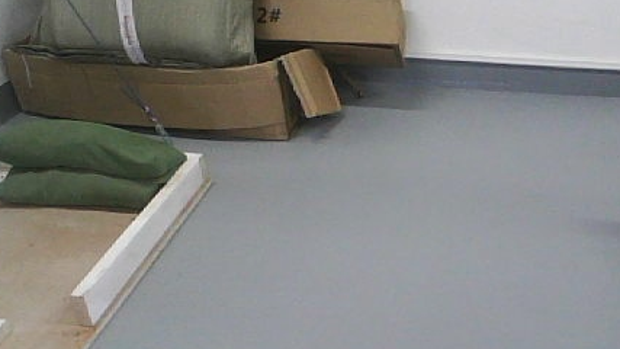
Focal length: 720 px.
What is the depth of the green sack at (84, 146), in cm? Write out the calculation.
Physical span ≈ 12.3 cm
Edge pixels: (82, 169), (87, 123)
Apparent span = √((87 − 82)² + (169 − 123)²) = 46 px
Depth = focal length × physical span ÷ apparent span = 720 × 12.3 ÷ 46 = 192.5 cm
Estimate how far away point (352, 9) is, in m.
2.40
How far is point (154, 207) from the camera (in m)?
1.78
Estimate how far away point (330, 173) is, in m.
2.16
